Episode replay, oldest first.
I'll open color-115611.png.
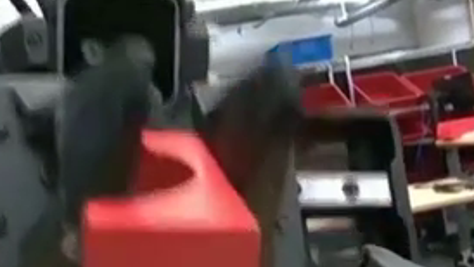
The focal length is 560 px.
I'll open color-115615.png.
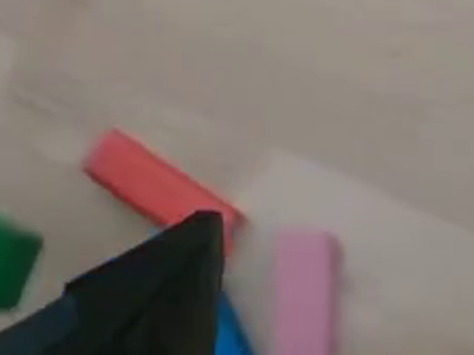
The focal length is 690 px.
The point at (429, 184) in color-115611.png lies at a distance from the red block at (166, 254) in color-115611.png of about 4.18 m.
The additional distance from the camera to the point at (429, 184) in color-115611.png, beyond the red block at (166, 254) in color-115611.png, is 3.97 m.
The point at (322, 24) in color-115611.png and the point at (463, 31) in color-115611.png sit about 1.28 m from each other.
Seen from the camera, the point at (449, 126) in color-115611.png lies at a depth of 4.83 m.
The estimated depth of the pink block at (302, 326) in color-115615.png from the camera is 0.28 m.
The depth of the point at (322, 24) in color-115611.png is 5.57 m.
